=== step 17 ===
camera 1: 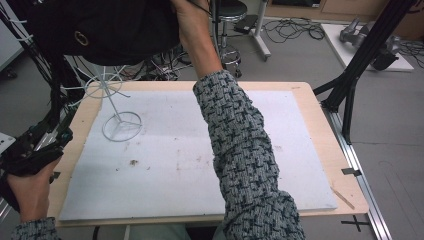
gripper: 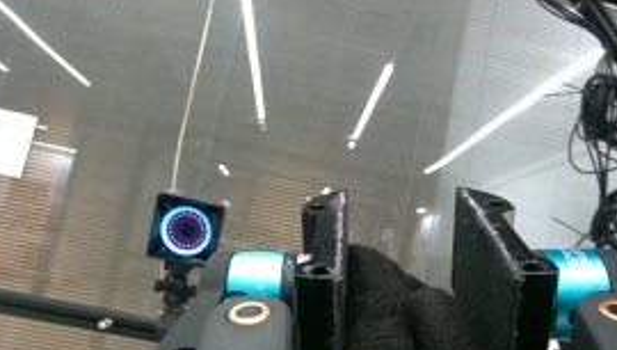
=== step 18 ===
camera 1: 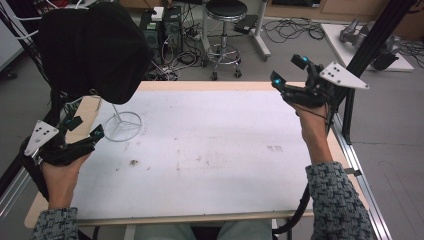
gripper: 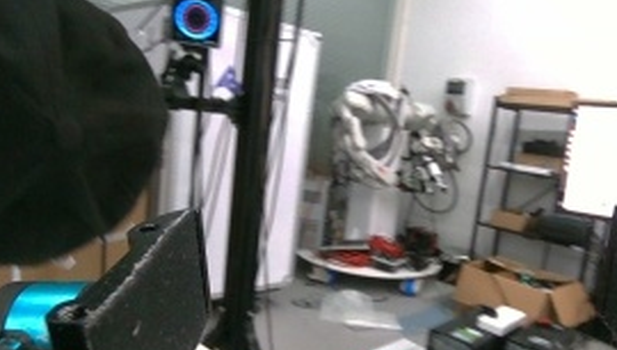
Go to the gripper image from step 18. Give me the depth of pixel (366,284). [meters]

3.06

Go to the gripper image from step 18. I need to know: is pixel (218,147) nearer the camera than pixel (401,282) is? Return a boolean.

True

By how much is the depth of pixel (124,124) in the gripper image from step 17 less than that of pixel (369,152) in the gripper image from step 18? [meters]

0.70

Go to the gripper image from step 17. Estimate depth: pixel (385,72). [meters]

2.55

